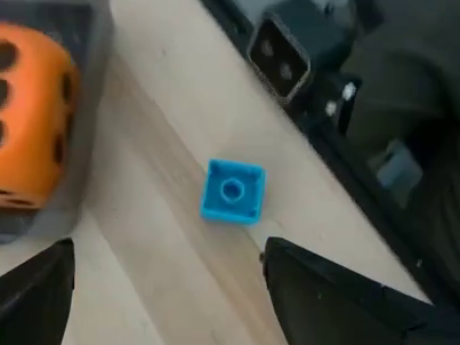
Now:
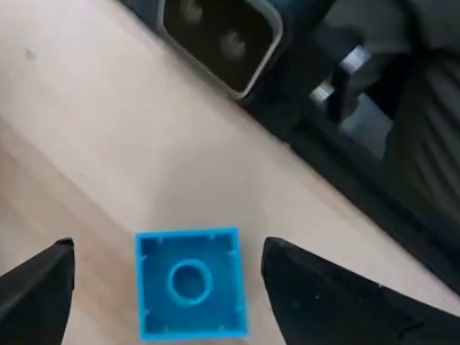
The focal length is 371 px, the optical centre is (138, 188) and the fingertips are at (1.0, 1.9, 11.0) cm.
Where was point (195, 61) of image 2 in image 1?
[264, 77]
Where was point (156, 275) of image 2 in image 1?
[215, 182]
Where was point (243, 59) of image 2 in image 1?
[290, 81]
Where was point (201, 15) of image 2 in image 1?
[271, 51]
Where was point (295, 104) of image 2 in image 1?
[317, 116]
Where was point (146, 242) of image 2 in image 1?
[213, 164]
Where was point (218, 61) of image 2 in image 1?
[278, 80]
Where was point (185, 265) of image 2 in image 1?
[231, 181]
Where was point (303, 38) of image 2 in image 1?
[323, 75]
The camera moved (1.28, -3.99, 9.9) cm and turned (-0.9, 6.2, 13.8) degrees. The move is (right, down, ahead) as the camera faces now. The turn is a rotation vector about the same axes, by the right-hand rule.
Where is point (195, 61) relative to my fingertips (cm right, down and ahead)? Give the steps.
In image 1: (264, 77)
Lens distortion: small, but the shift is too small to rely on once the turn is undone
Estimated depth ≈ 13.2 cm
Right of the camera = (x − centre x) × depth / focal length = (195 − 138) × 13.2 / 371 = 2.0 cm
Down from the camera = (y − centre y) × depth / focal length = (61 − 188) × 13.2 / 371 = -4.5 cm
From the fingertips = (right, down, depth) − fingertips = (2.0, -4.5, 13.2) − (1.0, 1.9, 11.0) = (1.0, -6.4, 2.2) cm
Between the fingers? no
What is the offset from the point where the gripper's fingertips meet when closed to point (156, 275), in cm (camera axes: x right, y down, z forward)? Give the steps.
In image 1: (215, 182)
Lens distortion: small
With the camera's turn undone = (215, 182) rotated by (0.9, -6.2, -13.8) degrees = (170, 163)
Shift in y = 163 − 275 = -112 px
Pixels from centre = 163 − 188 = -25 px
Depth = (focal length × move down − pixels from centre × move ahead) / shift = (371 × (-3.99) − (-25) × 9.9) / (-112) = (-1480.29 − (-247.5)) / (-112) = -1232.79 / (-112) = 11.0 cm
Right of the camera = (x − centre x) × depth / focal length = (156 − 138) × 11.0 / 371 = 0.5 cm
Down from the camera = (y − centre y) × depth / focal length = (275 − 188) × 11.0 / 371 = 2.6 cm
From the fingertips = (right, down, depth) − fingertips = (0.5, 2.6, 11.0) − (1.0, 1.9, 11.0) = (-0.5, 0.7, 0.0) cm
Between the fingers? yes
